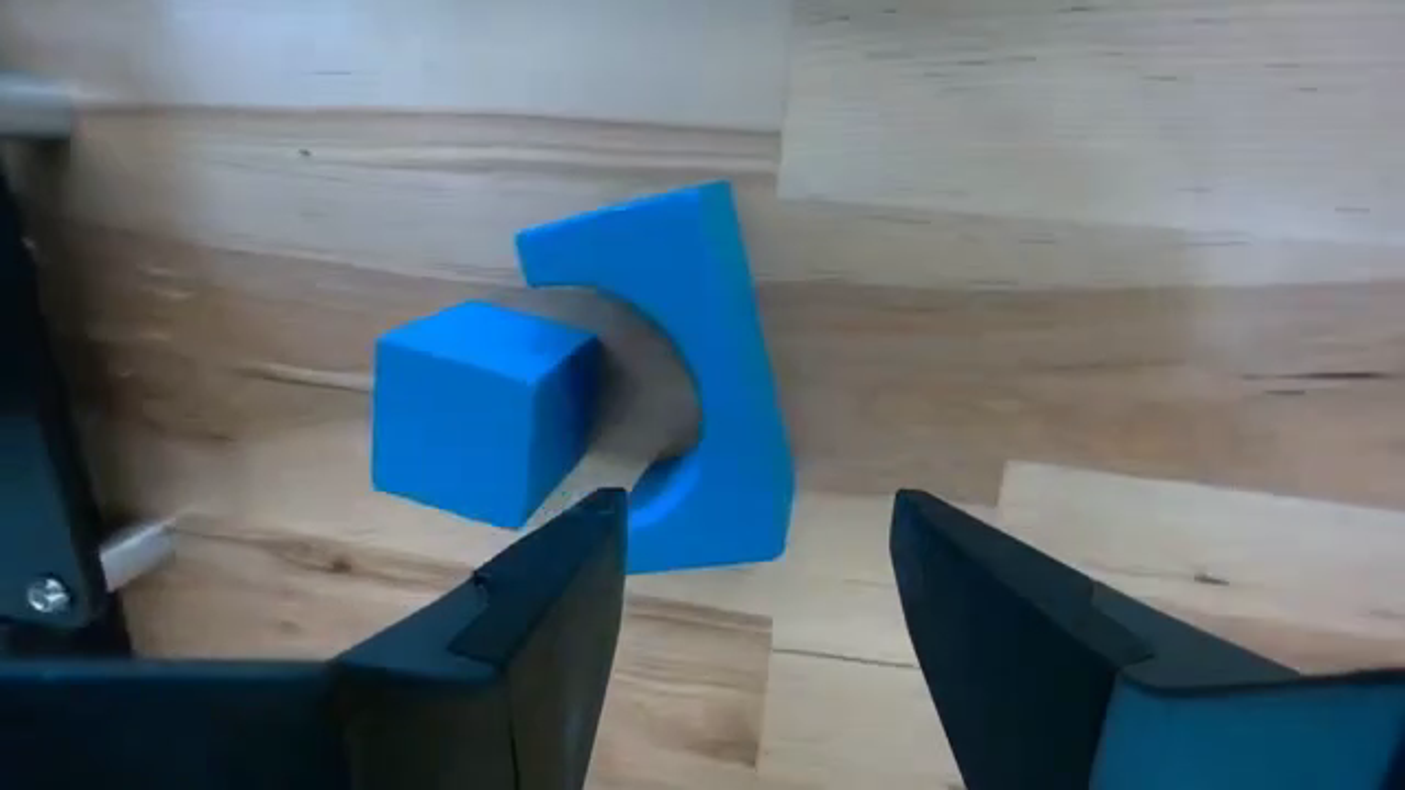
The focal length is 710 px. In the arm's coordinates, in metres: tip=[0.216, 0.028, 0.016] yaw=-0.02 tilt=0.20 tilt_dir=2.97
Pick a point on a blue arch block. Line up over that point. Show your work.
Blue arch block: at (714, 376)
Where the gripper would land: (777, 505)
Offset right in the picture ≈ -0.010 m
Offset up in the picture ≈ 0.021 m
Picture right, in the arm's axes = (cos(yaw), sin(yaw)) = (cos(-0.02), sin(-0.02)) = (1.000, -0.020)
Picture up, in the arm's axes = (-sin(yaw), cos(yaw)) = (0.020, 1.000)
Move = offset right · picture right + offset up · picture up = -0.010 · (1.000, -0.020) + 0.021 · (0.020, 1.000) = (-0.010, 0.021) m
Goal = tip + move = (0.216, 0.028) + (-0.010, 0.021) = (0.206, 0.049) m
Distance to move = √((-0.010)² + 0.021²) = 0.023 m
Already lined up (within 0.02 m)? 0.023 ≥ 0.02, so no
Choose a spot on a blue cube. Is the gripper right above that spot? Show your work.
Blue cube: at (486, 411)
Where the gripper would land: (777, 505)
Offset right in the picture ≈ -0.049 m
Offset up in the picture ≈ 0.014 m
Picture right, in the arm's axes = (cos(yaw), sin(yaw)) = (cos(-0.02), sin(-0.02)) = (1.000, -0.020)
Picture up, in the arm's axes = (-sin(yaw), cos(yaw)) = (0.020, 1.000)
Move = offset right · picture right + offset up · picture up = -0.049 · (1.000, -0.020) + 0.014 · (0.020, 1.000) = (-0.049, 0.015) m
Goal = tip + move = (0.216, 0.028) + (-0.049, 0.015) = (0.167, 0.043) m
Distance to move = √((-0.049)² + 0.015²) = 0.051 m
Lined up (within 0.02 m)? 0.051 ≥ 0.02, so no
